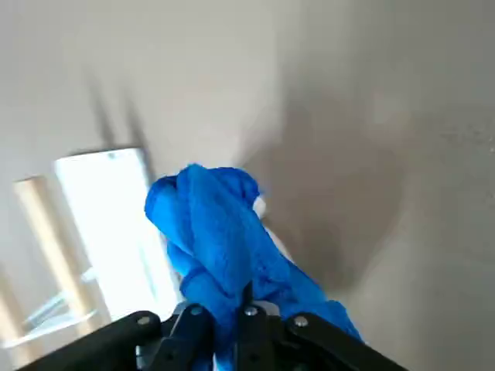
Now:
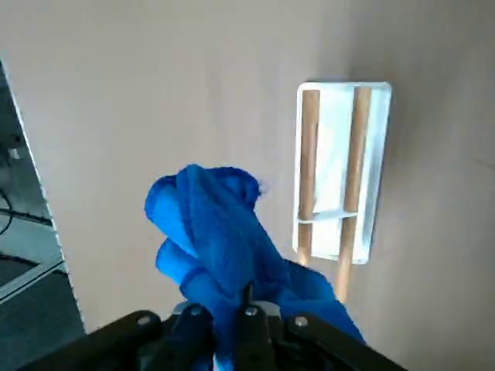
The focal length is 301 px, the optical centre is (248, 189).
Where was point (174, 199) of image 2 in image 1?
moved
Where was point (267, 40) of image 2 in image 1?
[23, 119]
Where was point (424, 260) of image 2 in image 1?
hidden
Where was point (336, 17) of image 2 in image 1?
[73, 89]
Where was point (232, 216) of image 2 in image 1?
moved
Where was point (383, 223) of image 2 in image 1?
hidden
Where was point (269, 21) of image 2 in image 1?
[18, 99]
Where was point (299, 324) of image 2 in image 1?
on the gripper
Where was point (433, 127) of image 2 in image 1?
hidden
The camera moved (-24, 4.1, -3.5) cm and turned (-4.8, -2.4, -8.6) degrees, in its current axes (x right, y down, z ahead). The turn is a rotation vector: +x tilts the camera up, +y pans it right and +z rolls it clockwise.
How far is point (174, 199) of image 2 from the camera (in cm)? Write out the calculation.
Same point in image 1: it moved, so can't triangulate
Estimated depth ≈ 13.7 cm
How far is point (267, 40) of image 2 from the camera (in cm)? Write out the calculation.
Same point in image 1: (23, 119)
Lens distortion: small
Without the rotation = (23, 119) rotated by (4.8, 2.4, 8.6) degrees = (51, 62)
Shift in x = 51 − 267 = -216 px
Pixels from centre = 51 − 248 = -197 px
Depth = (focal length × move right − pixels from centre × move ahead) ÷ shift = (301 × (-24) − (-197) × (-3.5)) ÷ (-216) = (-7224 − 689.5) ÷ (-216) = -7913.5 ÷ (-216) = 36.6 cm
